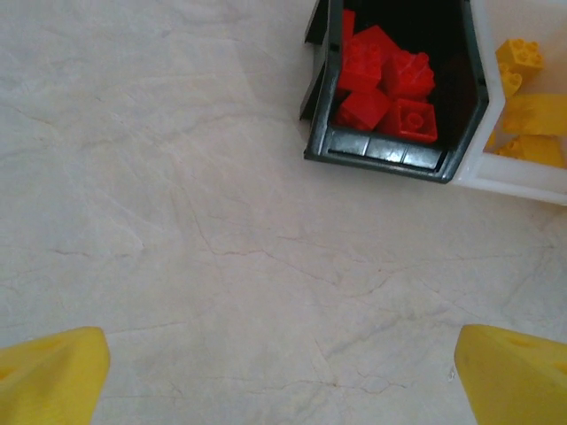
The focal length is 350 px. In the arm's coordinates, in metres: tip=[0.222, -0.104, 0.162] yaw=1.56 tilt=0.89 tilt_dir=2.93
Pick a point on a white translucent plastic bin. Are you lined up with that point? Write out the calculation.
White translucent plastic bin: pixel (538, 21)
Going straight down, the gripper lands at: (226, 356)
Gap right in the image ≈ 0.266 m
Gap up in the image ≈ 0.285 m
Image right, in the arm's axes = (cos(yaw), sin(yaw)) = (cos(1.56), sin(1.56)) = (0.011, 1.000)
Image up, in the arm's axes = (-sin(yaw), cos(yaw)) = (-1.000, 0.011)
Move = gap right · image right + gap up · image up = 0.266 · (0.011, 1.000) + 0.285 · (-1.000, 0.011) = (-0.282, 0.269) m
New position = tip + move = (0.222, -0.104) + (-0.282, 0.269) = (-0.060, 0.165) m
Length of the move = √((-0.282)² + 0.269²) = 0.390 m
Lined up (within 0.02 m)? 0.390 ≥ 0.02, so no
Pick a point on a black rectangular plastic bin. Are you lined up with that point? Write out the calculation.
Black rectangular plastic bin: pixel (436, 27)
Going straight down, the gripper lands at: (226, 356)
Gap right in the image ≈ 0.164 m
Gap up in the image ≈ 0.267 m
Image right, in the arm's axes = (cos(yaw), sin(yaw)) = (cos(1.56), sin(1.56)) = (0.011, 1.000)
Image up, in the arm's axes = (-sin(yaw), cos(yaw)) = (-1.000, 0.011)
Move = gap right · image right + gap up · image up = 0.164 · (0.011, 1.000) + 0.267 · (-1.000, 0.011) = (-0.265, 0.167) m
New position = tip + move = (0.222, -0.104) + (-0.265, 0.167) = (-0.043, 0.063) m
Length of the move = √((-0.265)² + 0.167²) = 0.313 m
Lined up (within 0.02 m)? 0.313 ≥ 0.02, so no
